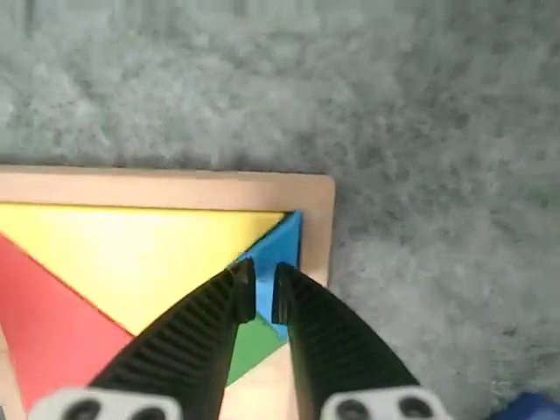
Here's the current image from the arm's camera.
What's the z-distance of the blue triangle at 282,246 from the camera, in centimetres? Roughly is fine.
The camera is 12 cm from the blue triangle at 282,246.
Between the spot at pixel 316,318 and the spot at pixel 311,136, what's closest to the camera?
Should be the spot at pixel 316,318.
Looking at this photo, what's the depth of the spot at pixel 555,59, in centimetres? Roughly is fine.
11 cm or so.
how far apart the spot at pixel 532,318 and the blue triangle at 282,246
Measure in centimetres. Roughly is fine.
Just about 10 cm.
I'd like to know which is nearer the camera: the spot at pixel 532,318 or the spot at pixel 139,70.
The spot at pixel 139,70 is in front.
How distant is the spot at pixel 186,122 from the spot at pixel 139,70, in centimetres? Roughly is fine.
Best guess: 2 cm.
